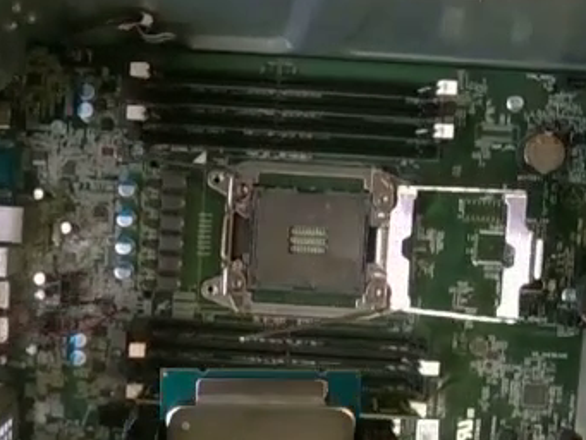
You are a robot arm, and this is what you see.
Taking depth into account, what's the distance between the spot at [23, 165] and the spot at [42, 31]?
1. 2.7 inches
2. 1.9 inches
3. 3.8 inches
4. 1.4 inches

1. 2.7 inches

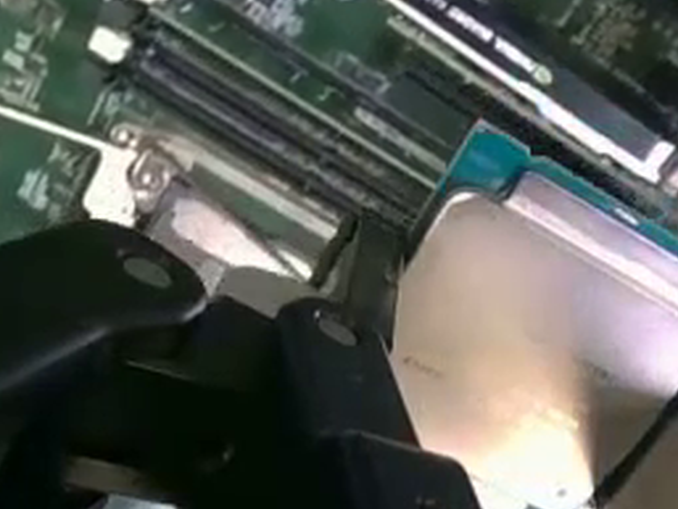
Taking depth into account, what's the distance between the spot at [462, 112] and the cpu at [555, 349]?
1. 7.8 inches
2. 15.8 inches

1. 7.8 inches

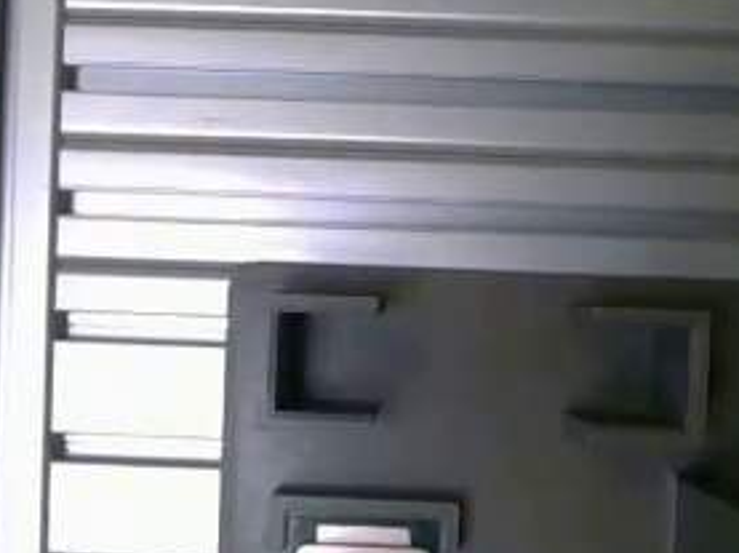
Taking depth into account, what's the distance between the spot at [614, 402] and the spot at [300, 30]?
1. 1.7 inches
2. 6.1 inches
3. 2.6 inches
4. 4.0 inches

2. 6.1 inches

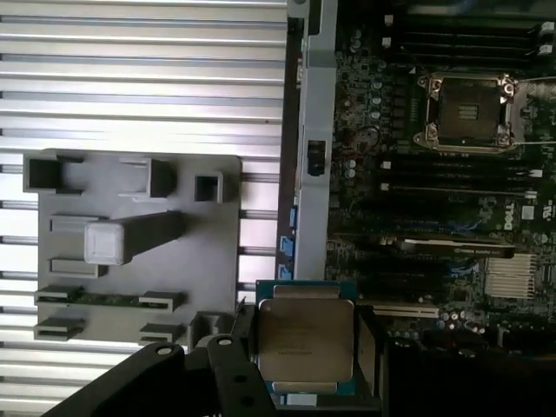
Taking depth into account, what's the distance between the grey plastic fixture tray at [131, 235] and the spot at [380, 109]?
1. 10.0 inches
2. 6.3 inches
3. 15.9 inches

1. 10.0 inches

